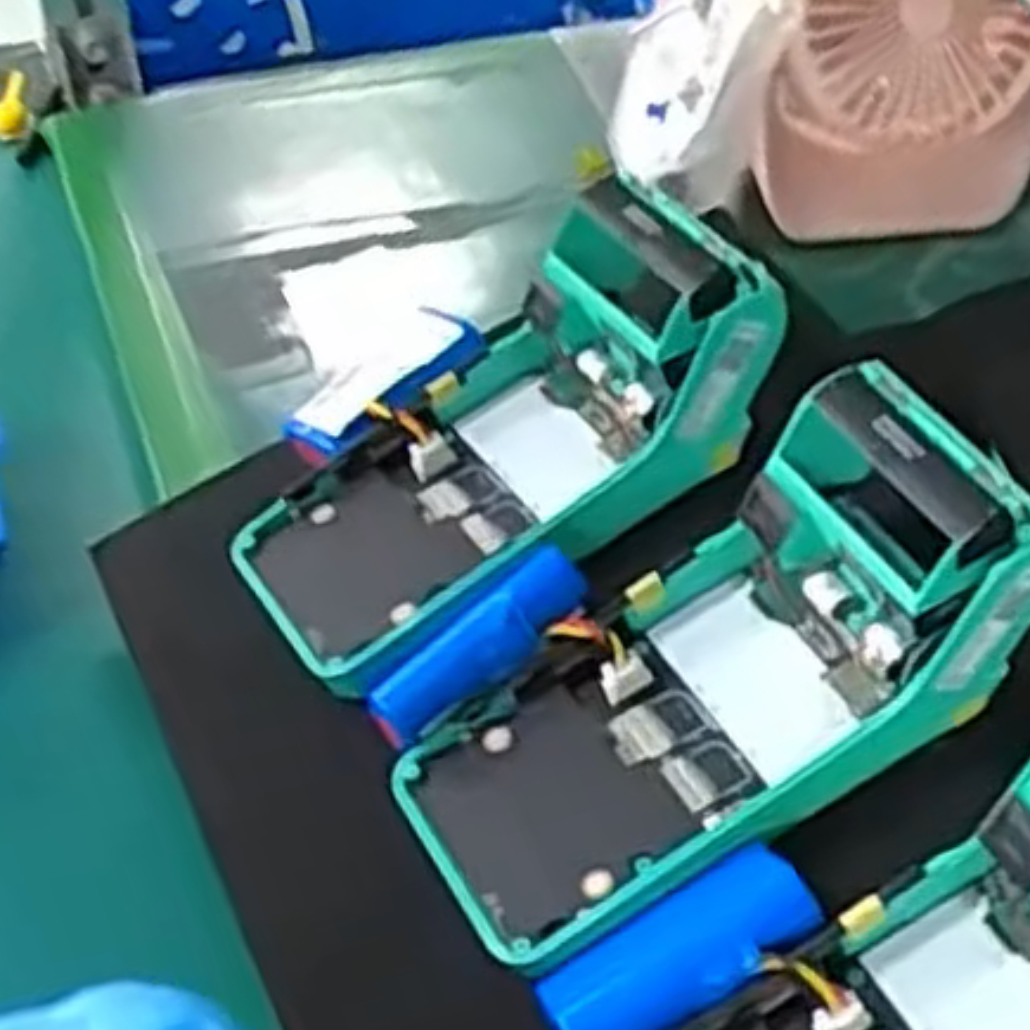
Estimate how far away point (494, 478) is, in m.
0.43
